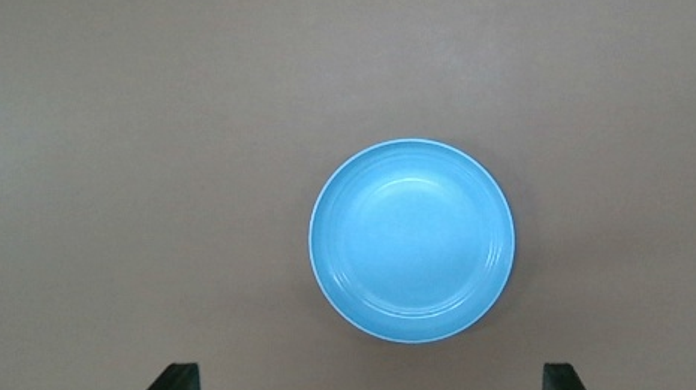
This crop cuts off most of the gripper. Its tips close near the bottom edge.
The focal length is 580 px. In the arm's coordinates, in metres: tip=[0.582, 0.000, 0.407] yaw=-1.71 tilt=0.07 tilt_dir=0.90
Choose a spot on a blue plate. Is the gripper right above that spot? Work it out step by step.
Blue plate: at (410, 227)
Where the gripper would land: (427, 198)
Gap right in the picture ≈ -0.017 m
Gap up in the picture ≈ -0.029 m
Picture right, in the arm's axes = (cos(yaw), sin(yaw)) = (cos(-1.71), sin(-1.71)) = (-0.139, -0.990)
Picture up, in the arm's axes = (-sin(yaw), cos(yaw)) = (0.990, -0.139)
Move = gap right * picture right + gap up * picture up = -0.017 * (-0.139, -0.990) + (-0.029) * (0.990, -0.139) = (-0.026, 0.021) m
Target = tip + move = (0.582, 0.000) + (-0.026, 0.021) = (0.556, 0.021) m
Length of the move = sqrt((-0.026)^2 + 0.021^2) = 0.033 m
Lined up (within 0.02 m)? 0.033 >= 0.02, so no
